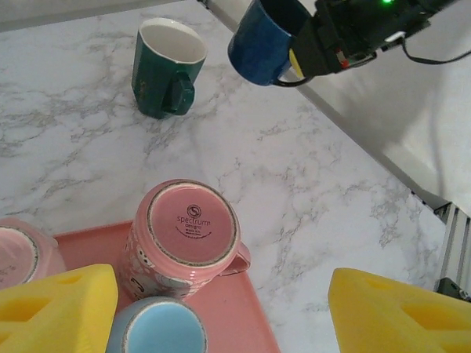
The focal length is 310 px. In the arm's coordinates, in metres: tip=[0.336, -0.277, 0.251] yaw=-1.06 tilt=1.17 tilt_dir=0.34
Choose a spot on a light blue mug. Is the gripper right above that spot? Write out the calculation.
Light blue mug: pixel (163, 341)
Spot straight below the gripper: (146, 344)
Gap right in the picture ≈ 0.010 m
Gap up in the picture ≈ 0.002 m
Picture right, in the arm's axes = (cos(yaw), sin(yaw)) = (cos(-1.06), sin(-1.06)) = (0.489, -0.872)
Picture up, in the arm's axes = (-sin(yaw), cos(yaw)) = (0.872, 0.489)
Move = gap right × picture right + gap up × picture up = 0.010 × (0.489, -0.872) + 0.002 × (0.872, 0.489) = (0.007, -0.008) m
New position = tip + move = (0.336, -0.277) + (0.007, -0.008) = (0.343, -0.285) m
Length of the move = √(0.007² + (-0.008)²) = 0.011 m
Lined up (within 0.02 m)? 0.011 < 0.02, so yes
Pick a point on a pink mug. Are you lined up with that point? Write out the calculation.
Pink mug: pixel (186, 239)
Spot straight below the gripper: (146, 344)
Gap right in the picture ≈ 0.017 m
Gap up in the picture ≈ 0.072 m
Picture right, in the arm's axes = (cos(yaw), sin(yaw)) = (cos(-1.06), sin(-1.06)) = (0.489, -0.872)
Picture up, in the arm's axes = (-sin(yaw), cos(yaw)) = (0.872, 0.489)
Move = gap right × picture right + gap up × picture up = 0.017 × (0.489, -0.872) + 0.072 × (0.872, 0.489) = (0.071, 0.020) m
New position = tip + move = (0.336, -0.277) + (0.071, 0.020) = (0.407, -0.257) m
Length of the move = √(0.071² + 0.020²) = 0.074 m
Lined up (within 0.02 m)? 0.074 ≥ 0.02, so no
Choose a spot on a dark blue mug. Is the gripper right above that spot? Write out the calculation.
Dark blue mug: pixel (260, 43)
Spot straight below the gripper: (146, 344)
Gap right in the picture ≈ 0.075 m
Gap up in the picture ≈ 0.313 m
Picture right, in the arm's axes = (cos(yaw), sin(yaw)) = (cos(-1.06), sin(-1.06)) = (0.489, -0.872)
Picture up, in the arm's axes = (-sin(yaw), cos(yaw)) = (0.872, 0.489)
Move = gap right × picture right + gap up × picture up = 0.075 × (0.489, -0.872) + 0.313 × (0.872, 0.489) = (0.310, 0.088) m
New position = tip + move = (0.336, -0.277) + (0.310, 0.088) = (0.646, -0.189) m
Length of the move = √(0.310² + 0.088²) = 0.322 m
Lined up (within 0.02 m)? 0.322 ≥ 0.02, so no
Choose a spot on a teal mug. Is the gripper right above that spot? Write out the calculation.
Teal mug: pixel (160, 70)
Spot straight below the gripper: (146, 344)
Gap right in the picture ≈ -0.028 m (measured in the arm's xy plane; from this camera angle, the point appears right of the landing spot)
Gap up in the picture ≈ 0.288 m
Picture right, in the arm's axes = (cos(yaw), sin(yaw)) = (cos(-1.06), sin(-1.06)) = (0.489, -0.872)
Picture up, in the arm's axes = (-sin(yaw), cos(yaw)) = (0.872, 0.489)
Move = gap right × picture right + gap up × picture up = -0.028 × (0.489, -0.872) + 0.288 × (0.872, 0.489) = (0.237, 0.165) m
New position = tip + move = (0.336, -0.277) + (0.237, 0.165) = (0.573, -0.112) m
Length of the move = √(0.237² + 0.165²) = 0.289 m
Lined up (within 0.02 m)? 0.289 ≥ 0.02, so no
